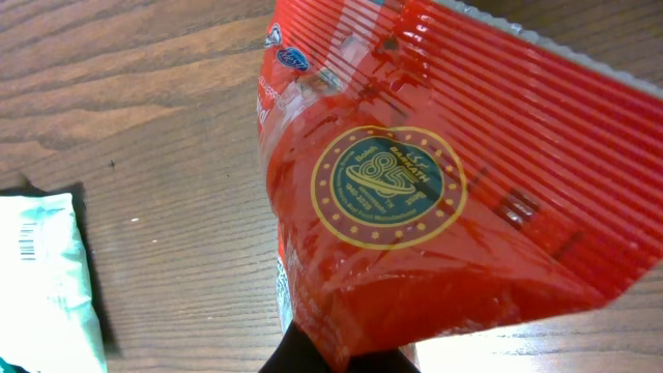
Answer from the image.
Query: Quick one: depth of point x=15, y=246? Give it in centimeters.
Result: 20.1
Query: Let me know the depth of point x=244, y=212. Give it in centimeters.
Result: 18.5
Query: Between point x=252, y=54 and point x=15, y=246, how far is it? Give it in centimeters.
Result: 18.6
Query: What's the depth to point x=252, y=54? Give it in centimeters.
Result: 16.5
